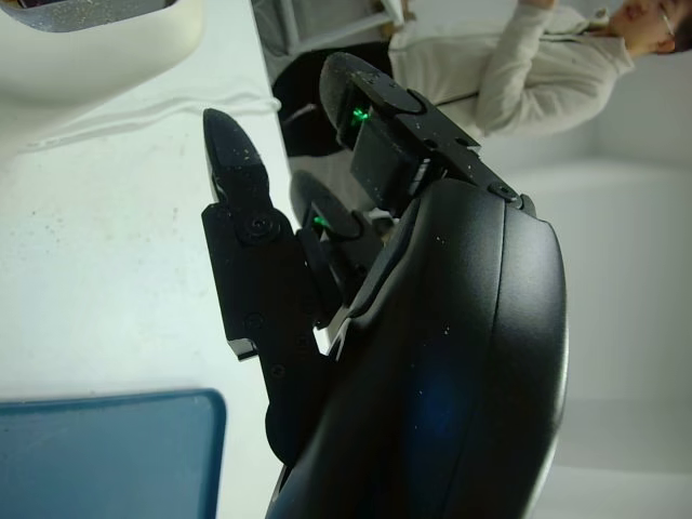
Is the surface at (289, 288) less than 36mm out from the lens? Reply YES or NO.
NO
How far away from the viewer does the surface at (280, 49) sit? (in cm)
I'd estimate 214.4cm.
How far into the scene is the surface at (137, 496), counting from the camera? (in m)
About 0.259m from the camera.
